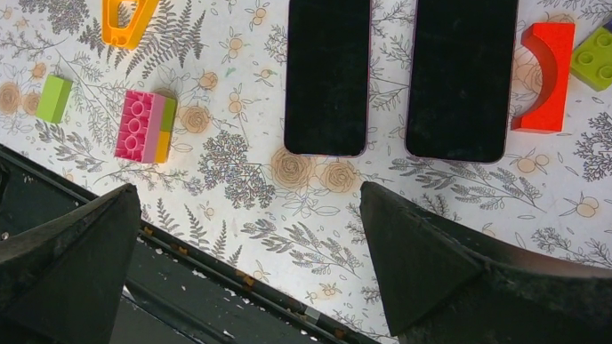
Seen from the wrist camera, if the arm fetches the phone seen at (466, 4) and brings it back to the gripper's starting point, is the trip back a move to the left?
Yes
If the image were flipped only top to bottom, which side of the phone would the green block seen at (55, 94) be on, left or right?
Left
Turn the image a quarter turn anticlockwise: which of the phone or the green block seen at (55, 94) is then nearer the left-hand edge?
The phone
